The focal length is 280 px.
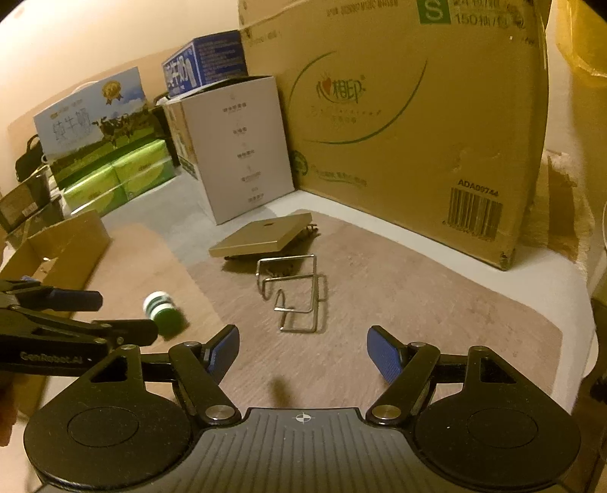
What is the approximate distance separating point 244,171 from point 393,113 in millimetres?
212

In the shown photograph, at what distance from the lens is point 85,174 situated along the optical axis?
0.490m

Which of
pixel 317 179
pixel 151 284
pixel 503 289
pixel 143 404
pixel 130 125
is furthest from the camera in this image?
pixel 130 125

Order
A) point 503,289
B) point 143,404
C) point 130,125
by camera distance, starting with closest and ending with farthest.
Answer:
point 143,404 < point 503,289 < point 130,125

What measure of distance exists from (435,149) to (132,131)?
63.1 centimetres

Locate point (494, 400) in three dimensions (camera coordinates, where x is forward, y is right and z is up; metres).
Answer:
(0.053, 0.049, -0.035)

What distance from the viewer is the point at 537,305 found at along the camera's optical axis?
19.4 centimetres

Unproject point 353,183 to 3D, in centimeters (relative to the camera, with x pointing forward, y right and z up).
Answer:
(34.1, 6.3, 9.8)

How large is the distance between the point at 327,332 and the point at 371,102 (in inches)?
8.95

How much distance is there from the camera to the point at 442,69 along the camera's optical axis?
0.580 feet

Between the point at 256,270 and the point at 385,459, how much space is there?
26.4cm

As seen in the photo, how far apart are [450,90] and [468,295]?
0.182 m

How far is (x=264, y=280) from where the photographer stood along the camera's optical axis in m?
0.282

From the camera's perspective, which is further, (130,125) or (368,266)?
(130,125)

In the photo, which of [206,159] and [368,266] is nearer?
[368,266]

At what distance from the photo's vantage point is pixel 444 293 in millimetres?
233

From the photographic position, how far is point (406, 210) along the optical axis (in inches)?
11.76

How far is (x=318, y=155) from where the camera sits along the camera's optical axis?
361 mm

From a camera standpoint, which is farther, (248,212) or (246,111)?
(248,212)

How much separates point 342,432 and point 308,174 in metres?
0.387

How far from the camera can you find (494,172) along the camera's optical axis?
0.645 feet

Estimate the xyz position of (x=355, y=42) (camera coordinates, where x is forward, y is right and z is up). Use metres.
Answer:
(0.217, 0.053, 0.220)

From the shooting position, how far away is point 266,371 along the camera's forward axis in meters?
0.204
